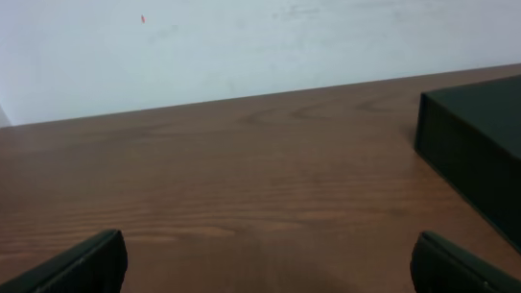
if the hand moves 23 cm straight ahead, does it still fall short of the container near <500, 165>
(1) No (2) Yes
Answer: (1)
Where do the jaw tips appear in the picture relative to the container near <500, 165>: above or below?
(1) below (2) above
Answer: (1)
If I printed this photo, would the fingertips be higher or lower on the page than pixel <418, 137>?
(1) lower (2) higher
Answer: (1)
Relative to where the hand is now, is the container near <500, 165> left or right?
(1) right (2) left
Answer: (1)
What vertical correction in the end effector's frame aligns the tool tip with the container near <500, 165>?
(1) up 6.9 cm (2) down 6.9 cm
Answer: (2)
